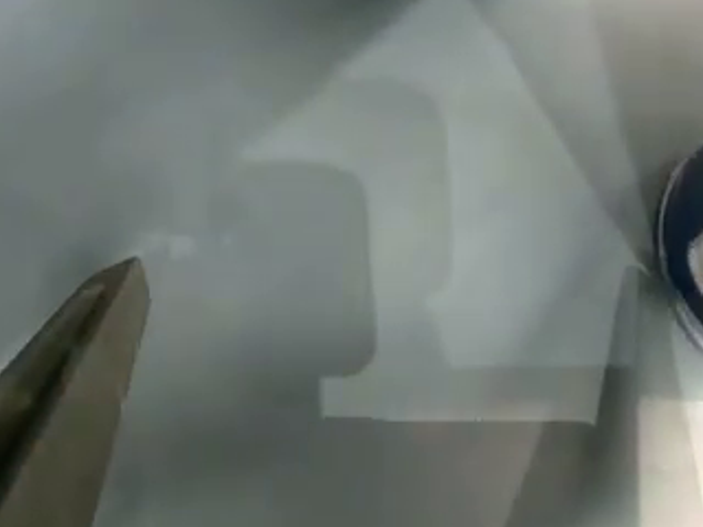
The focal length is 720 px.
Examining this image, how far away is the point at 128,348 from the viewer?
119mm

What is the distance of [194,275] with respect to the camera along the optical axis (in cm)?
14.7

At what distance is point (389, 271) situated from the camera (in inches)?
5.72

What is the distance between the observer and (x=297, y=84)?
161mm

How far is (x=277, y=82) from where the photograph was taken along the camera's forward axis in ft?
0.529

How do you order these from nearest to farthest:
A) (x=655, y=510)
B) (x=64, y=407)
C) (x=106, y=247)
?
(x=64, y=407), (x=655, y=510), (x=106, y=247)

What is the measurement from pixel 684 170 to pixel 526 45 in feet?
0.150

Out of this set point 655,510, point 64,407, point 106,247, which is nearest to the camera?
point 64,407

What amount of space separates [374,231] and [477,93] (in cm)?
4.0

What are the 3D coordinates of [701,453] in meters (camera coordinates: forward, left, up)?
(0.131, -0.067, -0.036)

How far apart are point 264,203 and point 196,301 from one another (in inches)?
0.98

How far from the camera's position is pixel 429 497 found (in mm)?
130

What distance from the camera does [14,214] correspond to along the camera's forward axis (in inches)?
6.01

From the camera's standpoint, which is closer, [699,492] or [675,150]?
[699,492]

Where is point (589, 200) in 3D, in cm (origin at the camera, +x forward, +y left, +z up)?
(14.9, -5.0, 1.3)

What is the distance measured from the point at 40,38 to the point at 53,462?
11.3cm

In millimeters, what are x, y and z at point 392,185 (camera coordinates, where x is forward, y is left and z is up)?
(152, -9, 16)

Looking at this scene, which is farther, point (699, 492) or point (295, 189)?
point (295, 189)

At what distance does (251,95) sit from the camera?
160 millimetres

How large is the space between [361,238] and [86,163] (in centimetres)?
6.1

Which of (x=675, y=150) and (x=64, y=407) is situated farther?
(x=675, y=150)

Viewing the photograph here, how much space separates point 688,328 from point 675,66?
5.9 centimetres

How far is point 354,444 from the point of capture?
0.439ft
